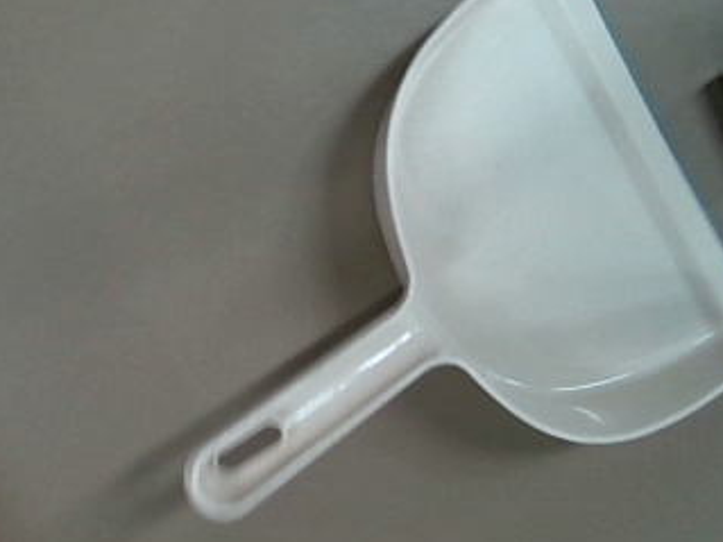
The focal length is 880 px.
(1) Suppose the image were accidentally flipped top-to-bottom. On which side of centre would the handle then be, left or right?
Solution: left
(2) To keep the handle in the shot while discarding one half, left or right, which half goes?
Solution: right
